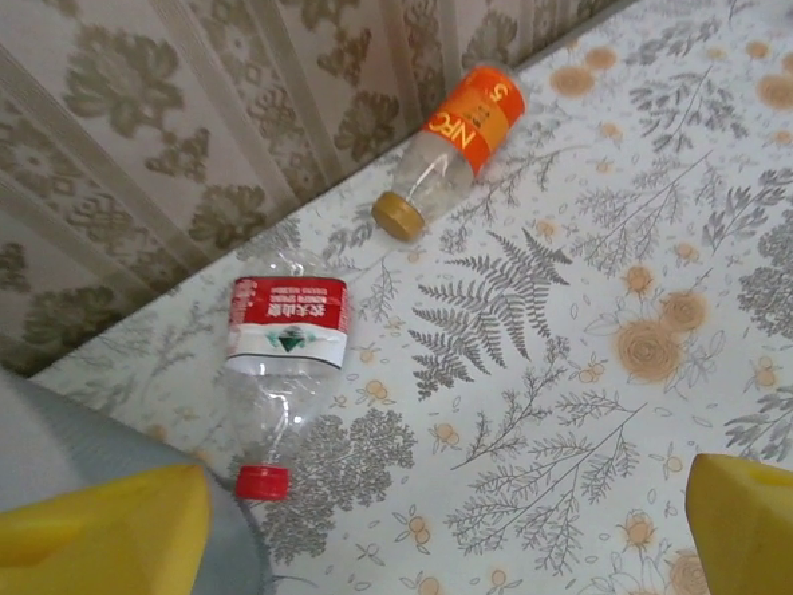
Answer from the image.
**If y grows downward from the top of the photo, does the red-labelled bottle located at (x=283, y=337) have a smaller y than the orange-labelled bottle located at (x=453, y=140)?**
no

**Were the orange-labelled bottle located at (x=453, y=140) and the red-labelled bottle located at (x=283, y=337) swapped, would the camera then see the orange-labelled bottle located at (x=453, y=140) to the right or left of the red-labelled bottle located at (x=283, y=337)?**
left

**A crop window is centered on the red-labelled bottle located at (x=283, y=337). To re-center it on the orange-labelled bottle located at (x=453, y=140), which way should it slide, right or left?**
right

